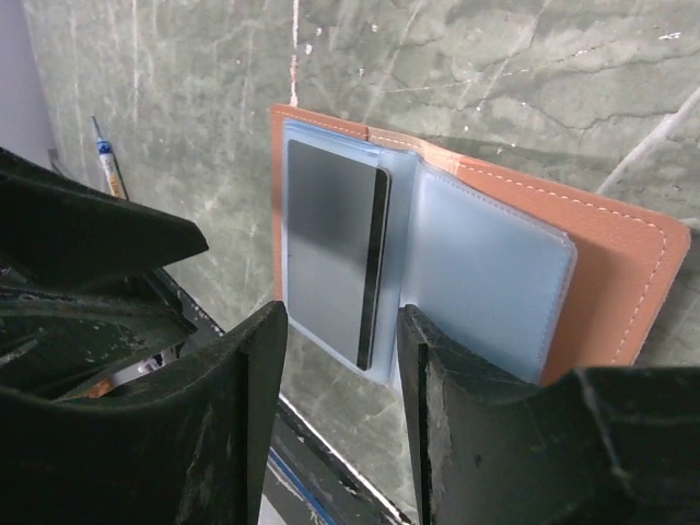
Which of these two is further from the camera: the spot at pixel column 51, row 340, the spot at pixel column 153, row 111?
A) the spot at pixel column 153, row 111 B) the spot at pixel column 51, row 340
A
Give the 3D distance separating the spot at pixel column 327, row 431 and the spot at pixel column 500, row 283.
A) 7.9 cm B) 16.3 cm C) 11.4 cm
B
How far is the spot at pixel column 532, row 235 from where the picture was taken?
A) 10.7 cm B) 16.7 cm
A
